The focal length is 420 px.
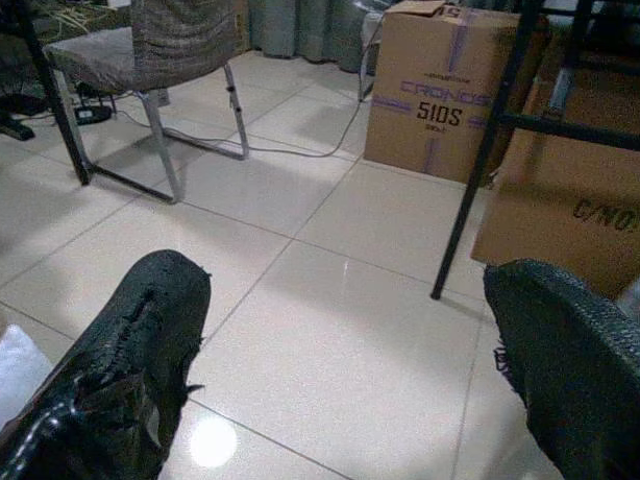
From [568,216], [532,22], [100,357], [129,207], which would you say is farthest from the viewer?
[129,207]

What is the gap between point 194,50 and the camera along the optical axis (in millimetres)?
1180

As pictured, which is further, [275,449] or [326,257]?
[326,257]

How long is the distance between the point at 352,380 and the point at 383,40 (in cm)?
107.5

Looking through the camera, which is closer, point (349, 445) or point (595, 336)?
point (595, 336)

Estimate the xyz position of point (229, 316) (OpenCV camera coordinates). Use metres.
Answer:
(-0.215, 0.182, 1.009)

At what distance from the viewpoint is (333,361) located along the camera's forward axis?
927 millimetres

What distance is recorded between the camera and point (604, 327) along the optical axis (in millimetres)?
68

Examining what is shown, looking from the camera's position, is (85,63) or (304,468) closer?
(304,468)

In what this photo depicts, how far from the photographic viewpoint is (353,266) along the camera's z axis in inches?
45.76

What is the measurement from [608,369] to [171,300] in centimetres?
7.3

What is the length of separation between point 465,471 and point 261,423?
38.2 cm

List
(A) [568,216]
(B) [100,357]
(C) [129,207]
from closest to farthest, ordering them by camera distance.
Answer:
(B) [100,357]
(A) [568,216]
(C) [129,207]

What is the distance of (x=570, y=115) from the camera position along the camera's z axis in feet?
2.799

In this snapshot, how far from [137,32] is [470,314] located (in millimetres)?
1078

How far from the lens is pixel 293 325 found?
39.24 inches

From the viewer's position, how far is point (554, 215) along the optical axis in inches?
40.18

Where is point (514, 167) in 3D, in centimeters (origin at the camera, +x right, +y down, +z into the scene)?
(45.9, -17.2, 100.3)

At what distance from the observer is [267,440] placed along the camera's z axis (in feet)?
2.596

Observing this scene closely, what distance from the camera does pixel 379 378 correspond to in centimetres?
90.0

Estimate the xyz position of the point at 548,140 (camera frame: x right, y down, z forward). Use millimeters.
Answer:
(503, -219, 933)

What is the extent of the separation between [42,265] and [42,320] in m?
0.212

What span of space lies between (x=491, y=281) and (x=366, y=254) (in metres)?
1.105
